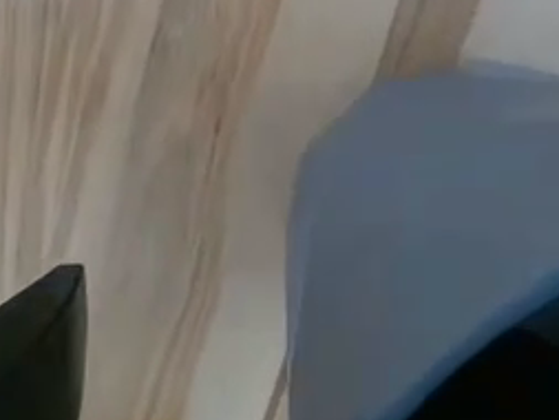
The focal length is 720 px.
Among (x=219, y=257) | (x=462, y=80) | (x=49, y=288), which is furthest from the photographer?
(x=219, y=257)

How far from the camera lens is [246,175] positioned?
0.537 feet

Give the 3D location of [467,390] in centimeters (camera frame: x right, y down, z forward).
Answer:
(1.9, 1.8, 7.9)

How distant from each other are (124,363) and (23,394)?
0.112m

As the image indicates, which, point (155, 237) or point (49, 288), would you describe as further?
point (155, 237)

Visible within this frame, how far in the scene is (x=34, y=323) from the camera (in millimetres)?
79

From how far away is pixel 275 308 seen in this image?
0.585 feet

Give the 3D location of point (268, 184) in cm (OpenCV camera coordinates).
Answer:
(-0.3, -0.6, 16.5)

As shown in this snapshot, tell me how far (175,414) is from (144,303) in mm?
34

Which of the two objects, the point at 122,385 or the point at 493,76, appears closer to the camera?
the point at 493,76

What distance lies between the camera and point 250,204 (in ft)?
0.547

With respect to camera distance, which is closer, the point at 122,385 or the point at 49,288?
the point at 49,288

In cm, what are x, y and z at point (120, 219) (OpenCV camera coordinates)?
(-3.8, 0.2, 16.4)

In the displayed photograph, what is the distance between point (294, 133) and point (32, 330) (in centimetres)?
9.4

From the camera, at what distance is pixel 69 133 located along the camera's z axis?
0.155m

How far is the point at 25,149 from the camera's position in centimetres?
15.5

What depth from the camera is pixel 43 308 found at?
0.276ft

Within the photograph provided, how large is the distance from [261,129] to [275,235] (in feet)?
0.086

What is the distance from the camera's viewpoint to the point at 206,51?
0.152 metres

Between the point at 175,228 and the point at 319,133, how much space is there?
0.039m

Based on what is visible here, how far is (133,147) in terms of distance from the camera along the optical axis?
0.158 metres

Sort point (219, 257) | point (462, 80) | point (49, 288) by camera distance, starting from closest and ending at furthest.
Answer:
point (49, 288) → point (462, 80) → point (219, 257)
